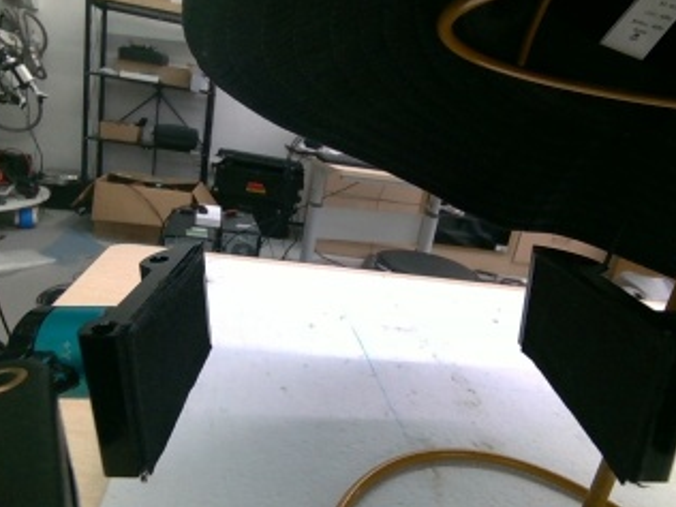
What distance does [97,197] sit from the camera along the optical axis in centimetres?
243.7

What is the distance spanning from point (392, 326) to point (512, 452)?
150 millimetres

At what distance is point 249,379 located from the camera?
277mm

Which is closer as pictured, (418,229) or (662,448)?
(662,448)

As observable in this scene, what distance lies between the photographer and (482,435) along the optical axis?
265 mm

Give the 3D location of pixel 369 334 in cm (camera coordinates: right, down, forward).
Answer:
(2.4, 6.4, 36.5)

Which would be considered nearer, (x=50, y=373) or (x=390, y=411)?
(x=50, y=373)

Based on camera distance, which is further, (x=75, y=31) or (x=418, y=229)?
(x=75, y=31)

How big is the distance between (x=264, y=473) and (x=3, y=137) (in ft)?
11.359

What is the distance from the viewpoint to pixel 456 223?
3088 mm

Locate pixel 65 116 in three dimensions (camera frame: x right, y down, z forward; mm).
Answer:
(-1776, -892, 2941)

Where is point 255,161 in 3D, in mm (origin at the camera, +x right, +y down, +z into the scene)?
(-505, -562, 2826)

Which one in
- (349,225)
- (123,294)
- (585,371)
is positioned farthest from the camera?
(349,225)

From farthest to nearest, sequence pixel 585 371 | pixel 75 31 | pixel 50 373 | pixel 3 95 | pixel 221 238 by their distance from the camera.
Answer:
pixel 75 31 > pixel 3 95 > pixel 221 238 > pixel 585 371 > pixel 50 373

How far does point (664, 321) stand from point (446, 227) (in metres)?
3.084

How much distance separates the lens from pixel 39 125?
9.583 feet

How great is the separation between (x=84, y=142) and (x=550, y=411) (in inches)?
123.46

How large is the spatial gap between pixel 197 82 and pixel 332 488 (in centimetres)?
310.9

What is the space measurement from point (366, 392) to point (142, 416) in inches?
9.09

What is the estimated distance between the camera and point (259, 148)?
325.8cm

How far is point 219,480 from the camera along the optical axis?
0.200 m

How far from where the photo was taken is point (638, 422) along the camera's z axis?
0.074 m

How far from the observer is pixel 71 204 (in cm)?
290.1
